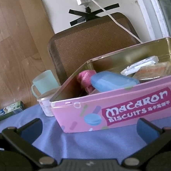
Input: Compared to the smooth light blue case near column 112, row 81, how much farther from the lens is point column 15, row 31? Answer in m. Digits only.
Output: 0.255
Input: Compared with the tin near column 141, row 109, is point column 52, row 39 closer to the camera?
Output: nope
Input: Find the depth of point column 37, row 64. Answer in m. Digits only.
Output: 0.576
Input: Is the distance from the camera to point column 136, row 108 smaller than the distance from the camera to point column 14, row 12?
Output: yep
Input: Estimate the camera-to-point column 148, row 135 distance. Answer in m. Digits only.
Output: 0.096
